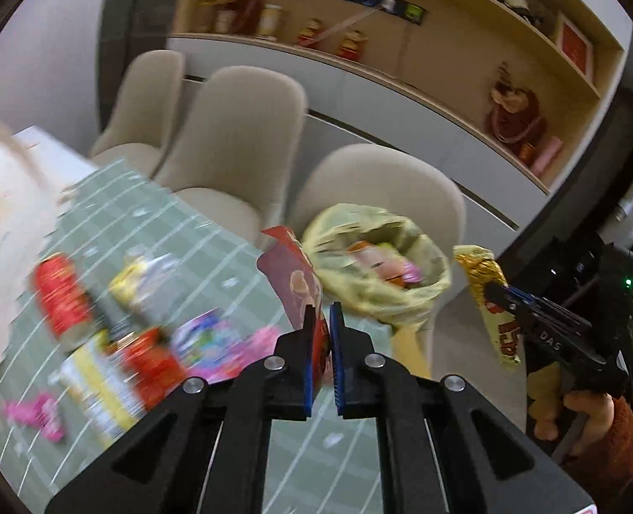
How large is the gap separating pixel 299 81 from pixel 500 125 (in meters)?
0.841

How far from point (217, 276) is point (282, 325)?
0.334 ft

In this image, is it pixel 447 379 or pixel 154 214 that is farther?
pixel 154 214

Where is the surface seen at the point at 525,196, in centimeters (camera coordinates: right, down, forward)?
(76.3, -21.4, 69.3)

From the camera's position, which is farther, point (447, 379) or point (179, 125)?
point (179, 125)

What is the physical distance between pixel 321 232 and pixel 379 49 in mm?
930

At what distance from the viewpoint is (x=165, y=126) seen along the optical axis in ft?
2.789

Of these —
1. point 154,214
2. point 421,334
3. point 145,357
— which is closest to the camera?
point 145,357

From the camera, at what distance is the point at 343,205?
1.382 feet

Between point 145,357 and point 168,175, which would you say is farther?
point 168,175

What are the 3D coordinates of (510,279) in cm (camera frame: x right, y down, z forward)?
(166.6, 20.9, 175.7)

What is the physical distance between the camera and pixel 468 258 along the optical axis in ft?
0.754

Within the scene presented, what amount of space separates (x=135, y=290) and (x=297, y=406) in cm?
21.0

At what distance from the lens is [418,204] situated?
0.490 m

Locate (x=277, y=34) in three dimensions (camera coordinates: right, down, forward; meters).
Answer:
(-0.181, -1.000, 0.831)

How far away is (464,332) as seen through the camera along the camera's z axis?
1382 millimetres

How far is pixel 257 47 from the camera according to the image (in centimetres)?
68.3

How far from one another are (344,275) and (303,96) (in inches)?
23.96

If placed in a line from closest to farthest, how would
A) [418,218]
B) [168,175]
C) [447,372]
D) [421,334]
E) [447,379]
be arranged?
[447,379], [418,218], [421,334], [168,175], [447,372]

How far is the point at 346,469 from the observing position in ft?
0.669

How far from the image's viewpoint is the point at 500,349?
208 millimetres

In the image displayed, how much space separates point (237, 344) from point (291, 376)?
0.673ft

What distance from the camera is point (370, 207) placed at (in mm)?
463
